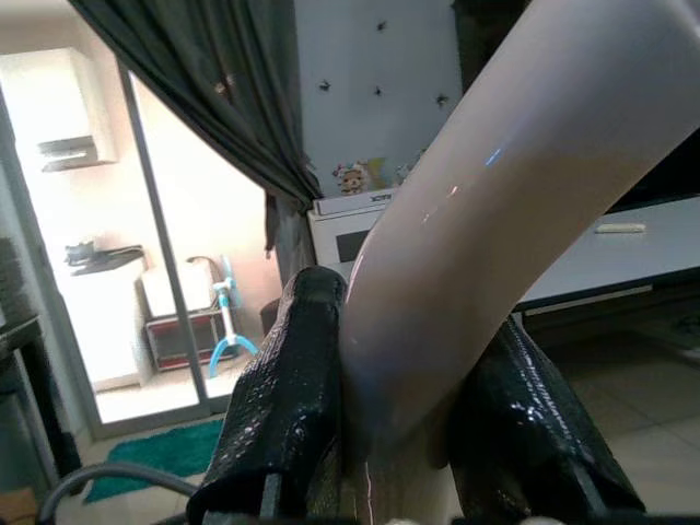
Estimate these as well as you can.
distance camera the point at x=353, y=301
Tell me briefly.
Somewhere near 6.3 cm.
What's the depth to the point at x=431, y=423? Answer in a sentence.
The camera is 6.6 cm from the point at x=431, y=423.
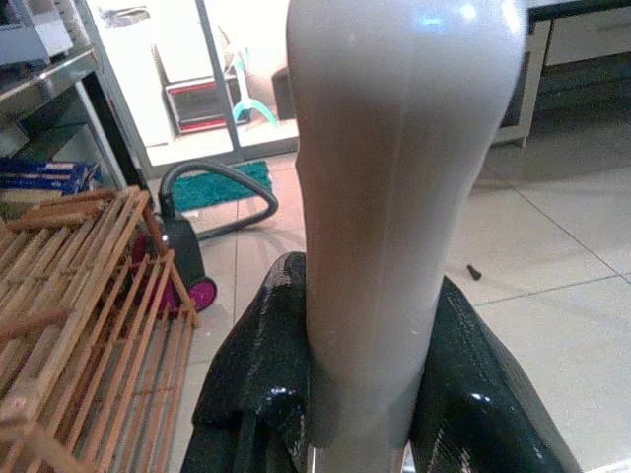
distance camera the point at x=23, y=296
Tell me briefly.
Somewhere near 64.9 cm.
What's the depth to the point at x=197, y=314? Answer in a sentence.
The camera is 116.8 cm from the point at x=197, y=314.
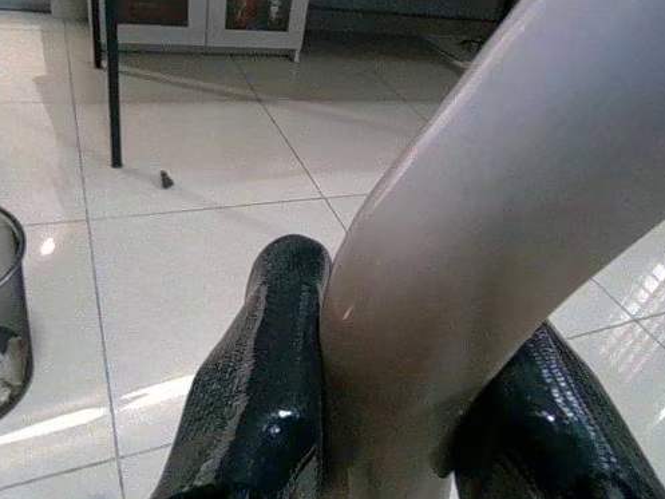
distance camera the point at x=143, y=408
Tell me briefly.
Somewhere near 81.0 cm.
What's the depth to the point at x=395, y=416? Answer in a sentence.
The camera is 6.4 cm from the point at x=395, y=416.
